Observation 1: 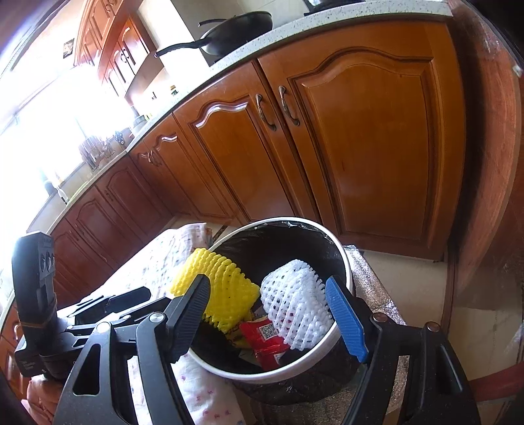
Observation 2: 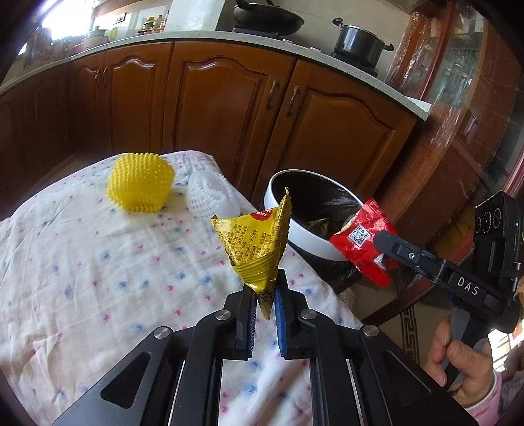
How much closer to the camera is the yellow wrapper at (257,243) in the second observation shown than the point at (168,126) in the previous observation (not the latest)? 64.1 cm
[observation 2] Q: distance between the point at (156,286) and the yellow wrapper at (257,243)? 17.5 cm
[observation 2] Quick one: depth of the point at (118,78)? 57.1 cm
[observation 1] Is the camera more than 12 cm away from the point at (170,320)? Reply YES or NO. NO
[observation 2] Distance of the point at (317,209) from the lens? 42.4 cm
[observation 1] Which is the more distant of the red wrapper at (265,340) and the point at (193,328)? The red wrapper at (265,340)
